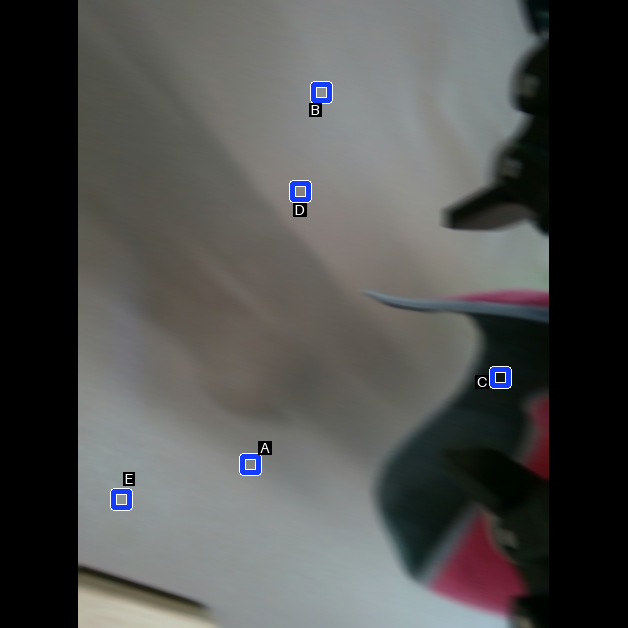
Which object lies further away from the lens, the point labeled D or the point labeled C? the point labeled D
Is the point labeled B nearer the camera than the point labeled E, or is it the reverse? the point labeled E
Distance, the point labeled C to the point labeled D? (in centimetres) 20.5 cm
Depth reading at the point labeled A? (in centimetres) 27.7 cm
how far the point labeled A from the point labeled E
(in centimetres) 8.6 cm
